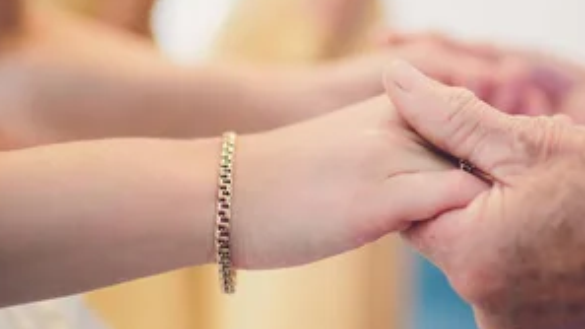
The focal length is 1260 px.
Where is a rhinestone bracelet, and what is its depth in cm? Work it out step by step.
Position in the image: (225, 213)
Opposite edges: (225, 292), (227, 132)
Size in the image = √((227 - 225)² + (292 - 132)²) = 160 px
Actual size ≈ 6.3 cm
Depth = focal length · actual size / size in the image = 1260 · 6.3 / 160 = 49.6 cm
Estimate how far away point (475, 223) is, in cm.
49.6
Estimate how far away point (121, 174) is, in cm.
48.6
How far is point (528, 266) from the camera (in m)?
0.485
